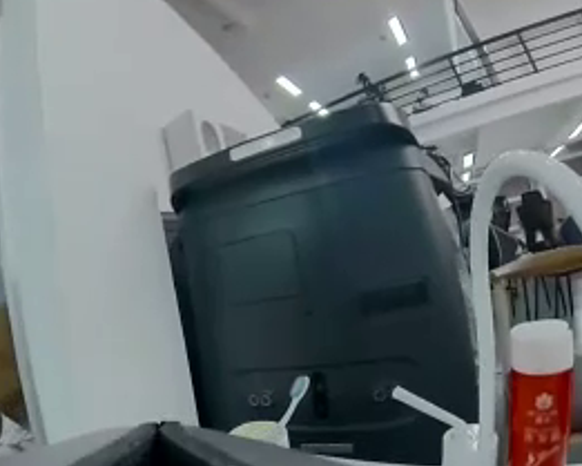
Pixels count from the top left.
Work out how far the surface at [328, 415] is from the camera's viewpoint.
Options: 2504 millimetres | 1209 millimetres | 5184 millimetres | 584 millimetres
584 millimetres
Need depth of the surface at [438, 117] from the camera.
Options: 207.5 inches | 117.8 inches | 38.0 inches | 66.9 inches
207.5 inches
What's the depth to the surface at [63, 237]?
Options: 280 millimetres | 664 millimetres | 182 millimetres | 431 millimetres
431 millimetres
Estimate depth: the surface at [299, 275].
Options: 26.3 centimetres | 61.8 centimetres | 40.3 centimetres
61.8 centimetres
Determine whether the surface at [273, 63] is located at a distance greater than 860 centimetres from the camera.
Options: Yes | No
No
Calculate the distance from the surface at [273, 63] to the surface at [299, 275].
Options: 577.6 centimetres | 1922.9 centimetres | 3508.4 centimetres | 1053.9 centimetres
577.6 centimetres
